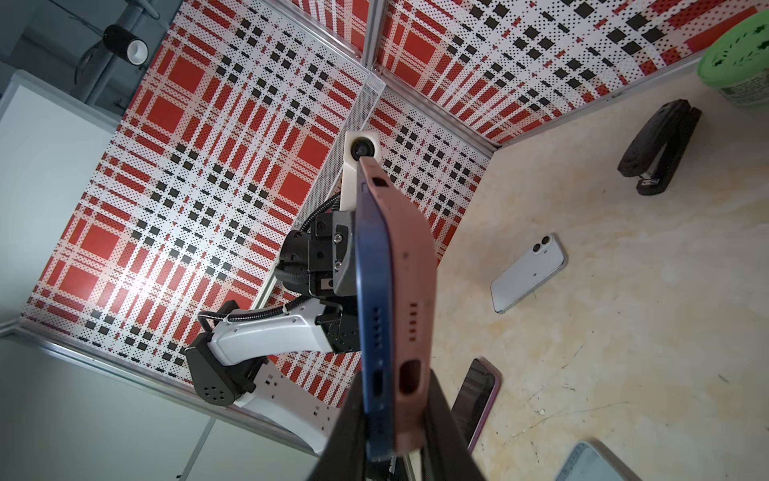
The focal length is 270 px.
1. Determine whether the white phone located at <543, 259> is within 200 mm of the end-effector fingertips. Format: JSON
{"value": false}
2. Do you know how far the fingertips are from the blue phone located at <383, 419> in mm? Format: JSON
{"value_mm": 34}
